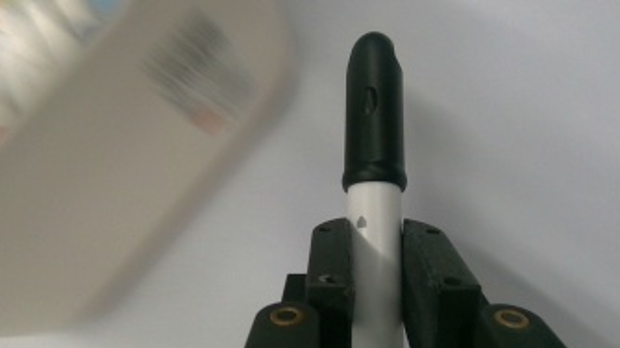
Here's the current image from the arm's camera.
Q: What's the range from the camera to the marker at pixel (374, 174)? In metres, please.
A: 0.098 m
Q: How much jaw opening does the barcode label at pixel (197, 71) require? In metres, please.
A: 0.025 m
